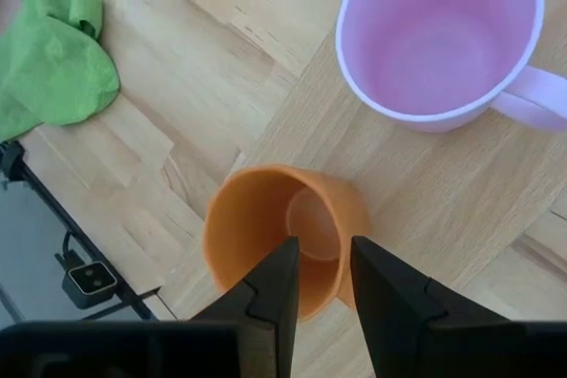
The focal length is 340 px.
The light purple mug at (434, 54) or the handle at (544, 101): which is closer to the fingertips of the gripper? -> the handle
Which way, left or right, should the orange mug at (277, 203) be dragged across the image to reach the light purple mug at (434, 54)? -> right
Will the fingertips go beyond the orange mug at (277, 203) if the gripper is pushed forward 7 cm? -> no
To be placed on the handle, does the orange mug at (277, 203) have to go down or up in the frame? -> up
